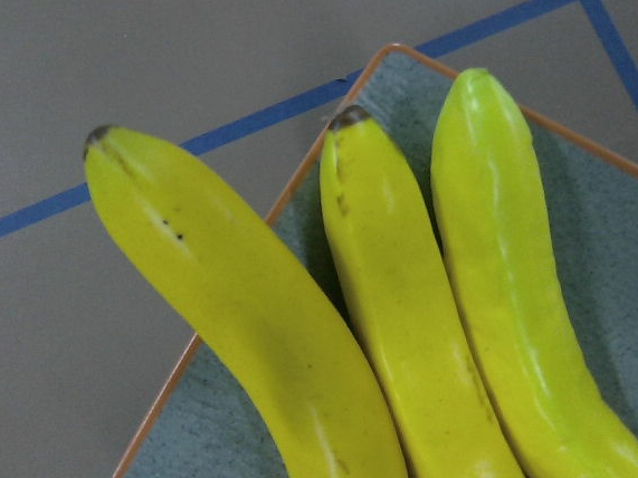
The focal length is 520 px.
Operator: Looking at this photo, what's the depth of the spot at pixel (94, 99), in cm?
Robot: 30.1 cm
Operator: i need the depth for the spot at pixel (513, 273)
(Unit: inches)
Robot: 7.0 in
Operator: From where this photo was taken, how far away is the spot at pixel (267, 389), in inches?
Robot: 6.3 in
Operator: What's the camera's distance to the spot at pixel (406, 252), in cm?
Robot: 18.2 cm
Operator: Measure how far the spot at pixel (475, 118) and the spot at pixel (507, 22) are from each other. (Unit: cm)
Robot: 12.0 cm
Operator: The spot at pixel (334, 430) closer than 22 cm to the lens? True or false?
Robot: true
